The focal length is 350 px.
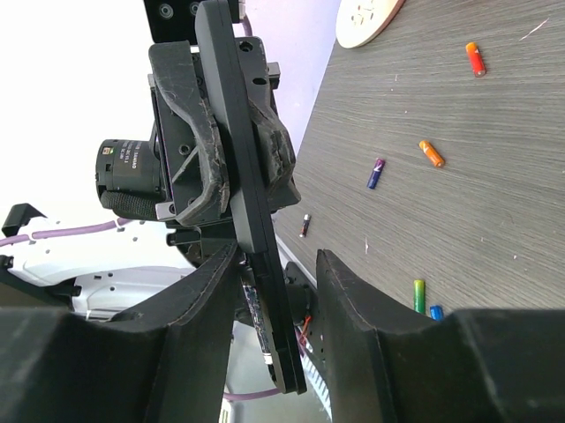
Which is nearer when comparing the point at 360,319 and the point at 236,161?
the point at 360,319

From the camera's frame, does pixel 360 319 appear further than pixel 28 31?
No

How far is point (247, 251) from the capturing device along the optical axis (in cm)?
13.0

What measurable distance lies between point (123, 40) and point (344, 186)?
0.47 metres

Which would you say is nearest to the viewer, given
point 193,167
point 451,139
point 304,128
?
point 193,167

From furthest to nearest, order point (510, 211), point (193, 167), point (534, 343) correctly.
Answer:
1. point (510, 211)
2. point (193, 167)
3. point (534, 343)

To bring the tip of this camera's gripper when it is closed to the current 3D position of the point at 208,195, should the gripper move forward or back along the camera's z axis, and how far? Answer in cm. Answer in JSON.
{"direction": "back", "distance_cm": 2.1}

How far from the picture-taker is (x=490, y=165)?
332mm

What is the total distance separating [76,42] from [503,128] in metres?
0.66

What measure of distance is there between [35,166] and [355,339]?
0.75m

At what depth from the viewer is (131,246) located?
1.068 ft

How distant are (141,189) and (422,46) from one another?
402 mm

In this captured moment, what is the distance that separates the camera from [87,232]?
1.097ft

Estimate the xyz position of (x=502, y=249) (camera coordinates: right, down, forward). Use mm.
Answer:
(195, 34, 305)

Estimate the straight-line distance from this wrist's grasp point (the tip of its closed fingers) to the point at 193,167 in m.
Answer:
0.06

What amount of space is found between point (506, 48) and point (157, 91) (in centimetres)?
34.3

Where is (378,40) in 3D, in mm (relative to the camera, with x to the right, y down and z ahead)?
(151, -274, 549)

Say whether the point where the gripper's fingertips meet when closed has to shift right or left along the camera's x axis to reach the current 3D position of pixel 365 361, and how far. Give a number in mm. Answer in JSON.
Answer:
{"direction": "right", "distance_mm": 17}

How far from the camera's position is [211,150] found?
4.47 inches

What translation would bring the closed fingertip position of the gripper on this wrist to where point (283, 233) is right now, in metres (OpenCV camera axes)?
(0.003, 0.028, 0.571)

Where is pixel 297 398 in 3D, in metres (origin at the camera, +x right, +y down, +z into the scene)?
(0.022, 0.297, 0.542)

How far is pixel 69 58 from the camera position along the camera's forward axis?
1.959 ft

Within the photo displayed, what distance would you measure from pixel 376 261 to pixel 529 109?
0.23 m

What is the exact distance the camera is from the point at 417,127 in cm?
43.2

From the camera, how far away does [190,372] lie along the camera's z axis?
2.72 inches

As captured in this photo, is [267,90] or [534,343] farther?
[267,90]

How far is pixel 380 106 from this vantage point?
507mm
